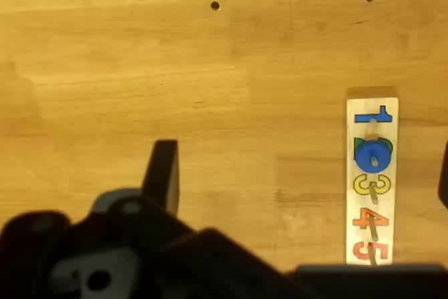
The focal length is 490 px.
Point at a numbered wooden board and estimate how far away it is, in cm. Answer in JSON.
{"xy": [361, 202], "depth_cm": 57.3}
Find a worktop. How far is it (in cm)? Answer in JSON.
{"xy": [197, 62], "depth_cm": 55.0}
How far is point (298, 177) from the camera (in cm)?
58.0
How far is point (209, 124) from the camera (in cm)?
57.5
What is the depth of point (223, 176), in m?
0.596
